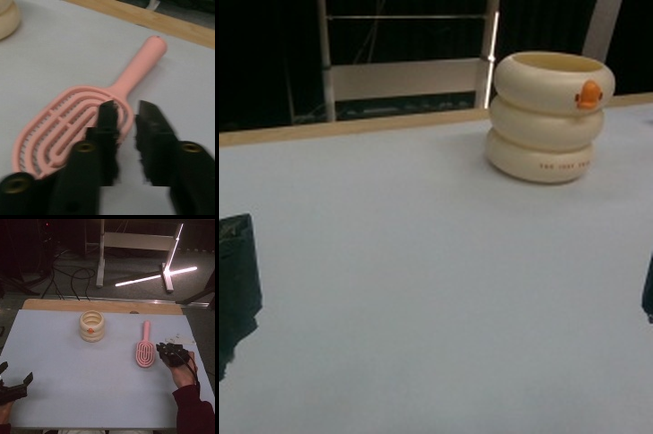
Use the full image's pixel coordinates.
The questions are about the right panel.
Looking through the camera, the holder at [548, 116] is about 13 inches away.
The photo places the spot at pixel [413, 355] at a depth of 8 inches.
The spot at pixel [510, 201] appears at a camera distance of 13 inches.
